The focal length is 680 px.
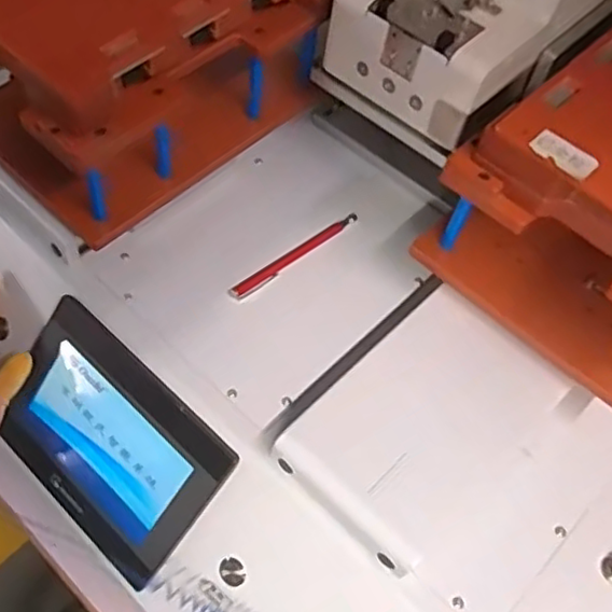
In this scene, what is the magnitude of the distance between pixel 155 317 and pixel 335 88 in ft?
0.756

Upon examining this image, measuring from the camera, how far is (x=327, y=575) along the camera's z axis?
0.466 m

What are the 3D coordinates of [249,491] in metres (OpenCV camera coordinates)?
(-0.043, 0.138, 0.486)

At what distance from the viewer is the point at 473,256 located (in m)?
0.547

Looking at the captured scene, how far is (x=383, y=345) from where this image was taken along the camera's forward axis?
0.506 m

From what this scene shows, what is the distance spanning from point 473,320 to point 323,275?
12.8 centimetres

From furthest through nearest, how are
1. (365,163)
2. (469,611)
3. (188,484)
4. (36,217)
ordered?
(365,163), (36,217), (188,484), (469,611)

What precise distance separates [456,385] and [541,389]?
0.197 feet

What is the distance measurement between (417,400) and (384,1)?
0.279 m

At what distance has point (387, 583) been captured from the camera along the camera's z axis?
17.80 inches

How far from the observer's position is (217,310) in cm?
54.4

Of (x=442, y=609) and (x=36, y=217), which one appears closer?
(x=442, y=609)

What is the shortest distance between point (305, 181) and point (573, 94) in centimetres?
23.3

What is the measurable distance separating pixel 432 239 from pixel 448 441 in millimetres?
153

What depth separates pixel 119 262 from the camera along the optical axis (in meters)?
0.556

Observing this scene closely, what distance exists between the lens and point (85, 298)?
0.543 metres

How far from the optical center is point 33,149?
0.561 metres

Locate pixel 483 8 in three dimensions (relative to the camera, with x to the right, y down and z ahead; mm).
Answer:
(119, -203, 501)

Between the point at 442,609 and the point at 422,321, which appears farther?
the point at 422,321

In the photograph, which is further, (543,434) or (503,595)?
(543,434)

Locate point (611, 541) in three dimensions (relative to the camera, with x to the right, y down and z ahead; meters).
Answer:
(0.205, 0.162, 0.475)

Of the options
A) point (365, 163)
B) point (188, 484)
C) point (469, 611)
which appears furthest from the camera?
point (365, 163)

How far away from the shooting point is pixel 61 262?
554 mm
